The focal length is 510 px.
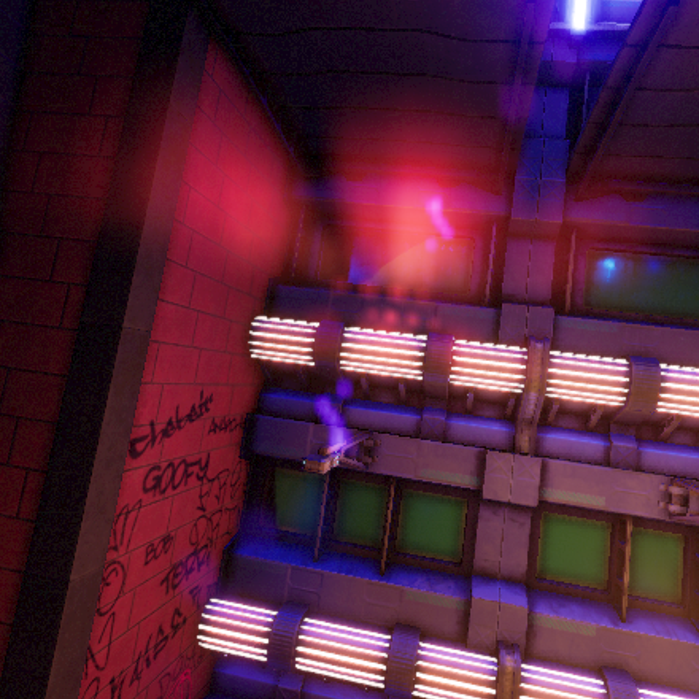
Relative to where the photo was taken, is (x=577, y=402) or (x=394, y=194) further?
(x=394, y=194)

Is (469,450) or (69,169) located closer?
(69,169)

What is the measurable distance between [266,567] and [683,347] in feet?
25.7

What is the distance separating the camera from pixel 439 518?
921 centimetres

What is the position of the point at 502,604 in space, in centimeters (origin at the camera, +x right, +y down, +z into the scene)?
(242, 392, 809)

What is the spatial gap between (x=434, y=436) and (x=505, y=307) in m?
2.52

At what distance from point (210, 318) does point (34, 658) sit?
412 centimetres

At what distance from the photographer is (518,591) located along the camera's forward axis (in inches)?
329

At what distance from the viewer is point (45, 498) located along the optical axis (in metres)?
5.52

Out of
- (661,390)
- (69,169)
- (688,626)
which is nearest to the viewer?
(69,169)

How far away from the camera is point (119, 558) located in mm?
6397

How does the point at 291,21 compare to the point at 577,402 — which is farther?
the point at 577,402

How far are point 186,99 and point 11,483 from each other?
181 inches

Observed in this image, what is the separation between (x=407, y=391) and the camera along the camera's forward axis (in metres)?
9.20

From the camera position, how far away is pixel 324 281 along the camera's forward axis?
9821mm

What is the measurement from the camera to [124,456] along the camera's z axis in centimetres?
589

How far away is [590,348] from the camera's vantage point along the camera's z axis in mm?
8151

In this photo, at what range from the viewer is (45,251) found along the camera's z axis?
6.00 meters

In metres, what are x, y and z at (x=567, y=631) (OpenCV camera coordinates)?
(3.40, 4.31, 7.97)

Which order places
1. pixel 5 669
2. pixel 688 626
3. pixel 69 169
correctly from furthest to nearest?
1. pixel 688 626
2. pixel 69 169
3. pixel 5 669

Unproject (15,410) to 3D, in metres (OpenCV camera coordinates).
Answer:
(-3.57, 0.62, 5.91)

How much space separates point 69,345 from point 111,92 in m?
2.97

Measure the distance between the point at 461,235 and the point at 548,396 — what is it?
336cm
